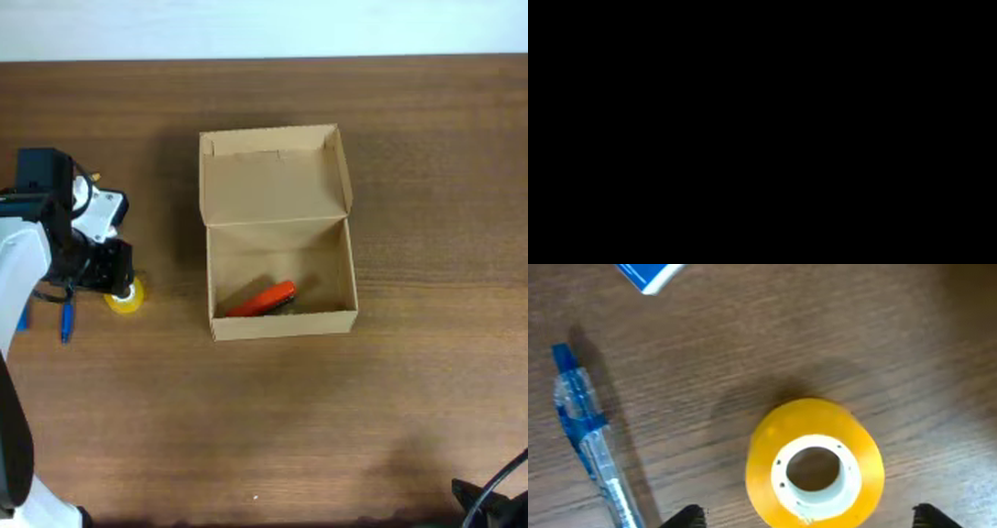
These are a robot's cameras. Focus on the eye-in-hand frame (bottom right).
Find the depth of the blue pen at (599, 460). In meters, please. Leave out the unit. 0.137
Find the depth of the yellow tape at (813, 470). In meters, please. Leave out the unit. 0.158
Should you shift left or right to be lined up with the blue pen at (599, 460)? left
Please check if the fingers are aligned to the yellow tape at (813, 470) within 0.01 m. No.
